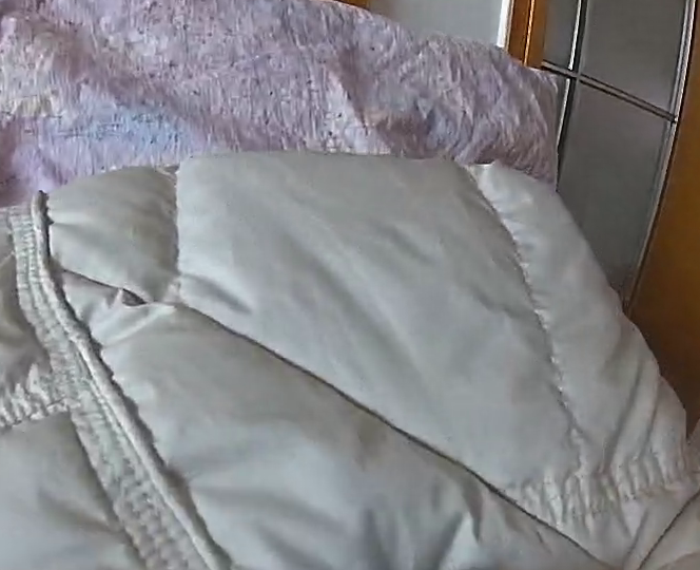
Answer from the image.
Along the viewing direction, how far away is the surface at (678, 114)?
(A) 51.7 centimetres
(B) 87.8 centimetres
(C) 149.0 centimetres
C
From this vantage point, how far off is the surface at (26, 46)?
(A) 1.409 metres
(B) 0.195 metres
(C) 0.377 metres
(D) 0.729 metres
C
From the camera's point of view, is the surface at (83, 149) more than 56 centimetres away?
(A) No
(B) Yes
A
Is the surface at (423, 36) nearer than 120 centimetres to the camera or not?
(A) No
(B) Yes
B
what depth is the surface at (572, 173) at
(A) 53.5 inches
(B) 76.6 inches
A
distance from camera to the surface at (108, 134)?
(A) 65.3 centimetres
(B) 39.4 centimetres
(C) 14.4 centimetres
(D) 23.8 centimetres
B
